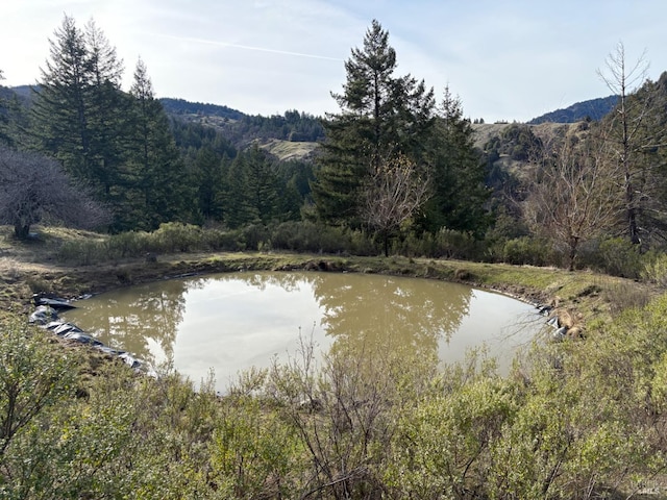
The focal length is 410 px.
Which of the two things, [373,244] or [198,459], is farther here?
[373,244]

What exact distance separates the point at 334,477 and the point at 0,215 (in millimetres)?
16865

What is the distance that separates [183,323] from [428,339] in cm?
612

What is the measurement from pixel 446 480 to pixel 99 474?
2232 millimetres

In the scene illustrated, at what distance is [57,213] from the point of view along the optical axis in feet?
53.4

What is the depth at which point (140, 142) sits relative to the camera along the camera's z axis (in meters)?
27.5

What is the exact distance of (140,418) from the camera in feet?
12.5

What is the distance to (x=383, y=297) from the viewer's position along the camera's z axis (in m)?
12.9

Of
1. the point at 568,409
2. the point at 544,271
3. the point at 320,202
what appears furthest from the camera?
the point at 320,202

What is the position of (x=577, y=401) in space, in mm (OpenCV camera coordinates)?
(2215, 1375, 3693)

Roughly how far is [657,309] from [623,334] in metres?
1.26

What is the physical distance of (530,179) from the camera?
20359mm

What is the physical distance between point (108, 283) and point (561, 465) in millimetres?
13666

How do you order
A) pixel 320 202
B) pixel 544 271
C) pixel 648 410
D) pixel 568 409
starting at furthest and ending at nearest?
pixel 320 202, pixel 544 271, pixel 648 410, pixel 568 409

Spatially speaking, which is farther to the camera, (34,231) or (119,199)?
(119,199)

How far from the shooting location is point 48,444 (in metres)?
2.45

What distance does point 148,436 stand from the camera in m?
3.44

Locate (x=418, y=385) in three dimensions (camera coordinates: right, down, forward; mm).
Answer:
(895, 1433, 4293)

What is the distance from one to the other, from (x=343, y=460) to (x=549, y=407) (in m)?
1.81

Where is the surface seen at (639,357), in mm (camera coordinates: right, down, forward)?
(3686, 1300, 4910)

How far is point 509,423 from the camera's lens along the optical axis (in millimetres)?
3600

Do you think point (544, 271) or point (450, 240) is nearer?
point (544, 271)

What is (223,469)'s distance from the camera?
310 cm
